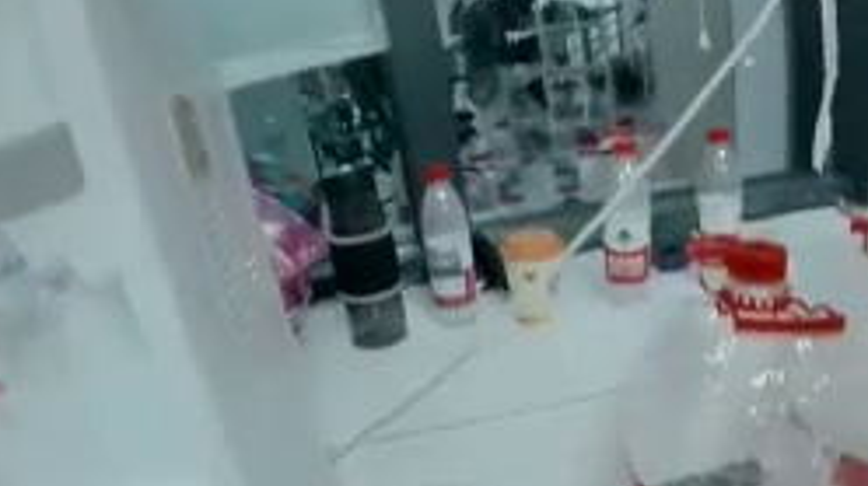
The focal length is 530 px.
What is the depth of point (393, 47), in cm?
74.1
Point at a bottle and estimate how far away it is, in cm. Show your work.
Position in the image: (446, 236)
Endpoints: (437, 165), (456, 322)
Apparent size = √((456 - 437)² + (322 - 165)²) = 158 px
Physical size ≈ 21.7 cm
Depth = focal length × physical size / apparent size = 530 × 21.7 / 158 = 72.8 cm
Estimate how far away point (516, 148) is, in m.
0.963
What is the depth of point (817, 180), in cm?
90.0
